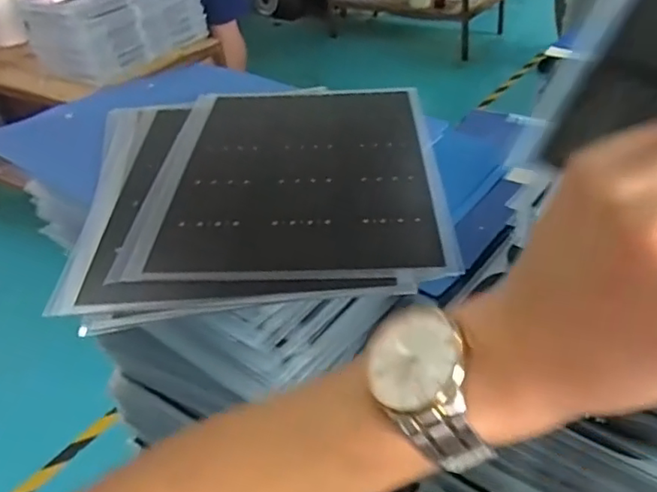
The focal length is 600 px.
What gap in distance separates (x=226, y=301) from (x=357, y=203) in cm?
11.7

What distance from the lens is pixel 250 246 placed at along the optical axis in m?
0.378

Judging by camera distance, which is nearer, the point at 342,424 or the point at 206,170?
the point at 342,424

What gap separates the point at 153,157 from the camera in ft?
1.564

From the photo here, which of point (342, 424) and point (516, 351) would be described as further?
point (342, 424)

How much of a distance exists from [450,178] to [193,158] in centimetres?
19.8

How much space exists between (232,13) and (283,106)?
6.503ft

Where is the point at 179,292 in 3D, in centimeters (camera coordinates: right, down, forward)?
(-8.4, 2.6, 35.0)

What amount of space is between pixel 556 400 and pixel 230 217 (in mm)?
257

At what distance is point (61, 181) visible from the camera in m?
0.568

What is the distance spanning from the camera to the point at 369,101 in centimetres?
54.6

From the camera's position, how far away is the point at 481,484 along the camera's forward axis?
556 millimetres

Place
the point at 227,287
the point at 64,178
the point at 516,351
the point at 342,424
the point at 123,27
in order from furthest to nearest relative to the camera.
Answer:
the point at 123,27 → the point at 64,178 → the point at 227,287 → the point at 342,424 → the point at 516,351

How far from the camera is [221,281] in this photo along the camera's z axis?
356 millimetres

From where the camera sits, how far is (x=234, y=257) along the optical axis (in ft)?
1.219

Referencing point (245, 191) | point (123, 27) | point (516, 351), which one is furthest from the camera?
point (123, 27)

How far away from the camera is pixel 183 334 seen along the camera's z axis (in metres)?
0.451

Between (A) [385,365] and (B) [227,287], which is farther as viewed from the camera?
(B) [227,287]

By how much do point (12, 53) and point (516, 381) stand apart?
206.0 centimetres

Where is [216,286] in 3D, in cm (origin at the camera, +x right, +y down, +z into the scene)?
(-6.4, 2.3, 35.3)

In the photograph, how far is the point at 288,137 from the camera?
19.30 inches

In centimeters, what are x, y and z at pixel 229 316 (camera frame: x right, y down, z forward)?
(-6.8, 4.9, 42.6)

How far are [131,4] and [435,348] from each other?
5.292 ft
